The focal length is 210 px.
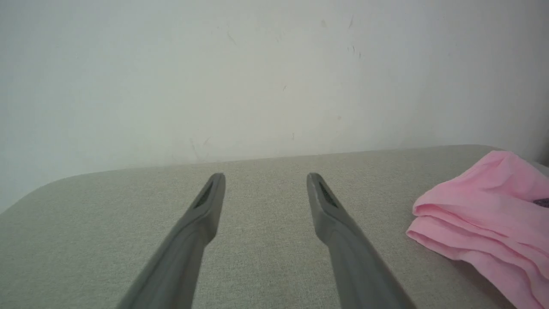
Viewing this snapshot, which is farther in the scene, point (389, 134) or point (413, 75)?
point (389, 134)

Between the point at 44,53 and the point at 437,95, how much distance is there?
94.5 centimetres

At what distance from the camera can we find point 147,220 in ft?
0.89

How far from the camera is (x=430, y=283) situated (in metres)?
0.20

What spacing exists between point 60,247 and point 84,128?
361 mm

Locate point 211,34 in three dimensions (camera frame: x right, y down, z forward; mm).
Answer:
(-128, -240, 443)

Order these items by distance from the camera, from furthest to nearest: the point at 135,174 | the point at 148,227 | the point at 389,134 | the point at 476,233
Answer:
the point at 389,134, the point at 135,174, the point at 148,227, the point at 476,233

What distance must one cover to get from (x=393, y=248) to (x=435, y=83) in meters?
0.55

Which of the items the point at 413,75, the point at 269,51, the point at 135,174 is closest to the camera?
the point at 135,174

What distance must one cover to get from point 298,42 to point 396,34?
9.34 inches

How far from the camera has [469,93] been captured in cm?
60.1

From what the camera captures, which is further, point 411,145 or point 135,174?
point 411,145

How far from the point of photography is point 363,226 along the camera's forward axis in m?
0.26

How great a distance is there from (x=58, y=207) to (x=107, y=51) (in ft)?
1.03

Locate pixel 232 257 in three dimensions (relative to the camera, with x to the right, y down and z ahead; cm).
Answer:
(-4.2, 11.2, 22.0)

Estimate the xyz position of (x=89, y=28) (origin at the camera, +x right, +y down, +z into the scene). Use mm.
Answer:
(-362, -240, 404)

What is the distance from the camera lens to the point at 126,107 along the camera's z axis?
0.48m

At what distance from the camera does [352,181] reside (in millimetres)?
348

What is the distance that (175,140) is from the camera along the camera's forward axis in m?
0.54

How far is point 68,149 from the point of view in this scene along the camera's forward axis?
50.9 centimetres

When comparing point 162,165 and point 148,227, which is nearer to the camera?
point 148,227

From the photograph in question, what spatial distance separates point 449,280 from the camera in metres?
0.20

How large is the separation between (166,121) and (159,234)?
1.104 feet
